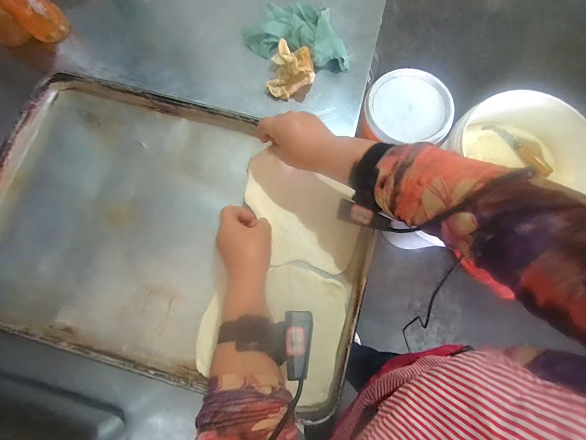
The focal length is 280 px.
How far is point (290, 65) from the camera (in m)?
0.478
